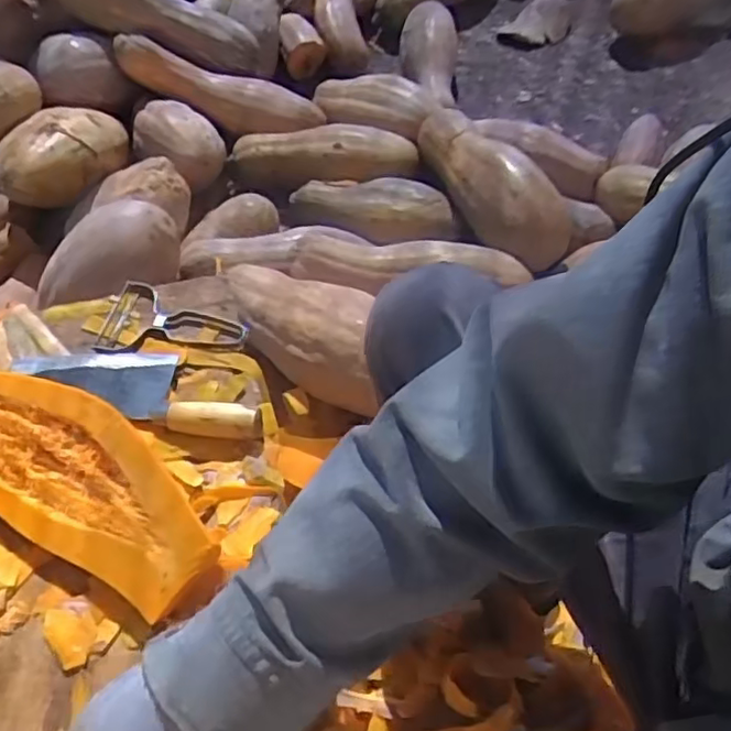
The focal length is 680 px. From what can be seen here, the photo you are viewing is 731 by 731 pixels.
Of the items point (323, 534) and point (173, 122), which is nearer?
point (323, 534)

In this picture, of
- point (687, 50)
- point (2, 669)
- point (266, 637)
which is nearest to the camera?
point (266, 637)

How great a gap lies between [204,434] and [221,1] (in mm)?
754

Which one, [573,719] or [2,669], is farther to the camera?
[573,719]

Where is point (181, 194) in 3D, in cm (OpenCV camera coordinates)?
(-26.2, -24.3, 96.9)

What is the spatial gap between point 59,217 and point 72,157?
0.436ft

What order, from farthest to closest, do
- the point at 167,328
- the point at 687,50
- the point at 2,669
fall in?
the point at 687,50
the point at 167,328
the point at 2,669

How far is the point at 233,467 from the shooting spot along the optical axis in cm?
59.5

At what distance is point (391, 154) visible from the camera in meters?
1.01

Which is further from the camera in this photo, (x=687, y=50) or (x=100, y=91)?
(x=687, y=50)

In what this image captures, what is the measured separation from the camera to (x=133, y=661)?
1.652 feet

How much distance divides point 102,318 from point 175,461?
19.4 cm

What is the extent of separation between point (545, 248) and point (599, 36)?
0.54 metres

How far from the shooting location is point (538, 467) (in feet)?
1.09

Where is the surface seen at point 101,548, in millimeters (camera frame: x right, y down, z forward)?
(-201, 140, 522)

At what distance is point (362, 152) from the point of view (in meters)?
1.03

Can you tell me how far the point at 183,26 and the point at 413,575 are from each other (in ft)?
3.19

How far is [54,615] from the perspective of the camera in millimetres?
516

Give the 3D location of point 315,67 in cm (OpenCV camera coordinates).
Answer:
(-8.7, -52.0, 119.3)

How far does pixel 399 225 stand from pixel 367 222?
0.05m

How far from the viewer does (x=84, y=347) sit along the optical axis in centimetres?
68.3

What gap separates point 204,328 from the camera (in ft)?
2.28

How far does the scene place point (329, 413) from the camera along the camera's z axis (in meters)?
0.82
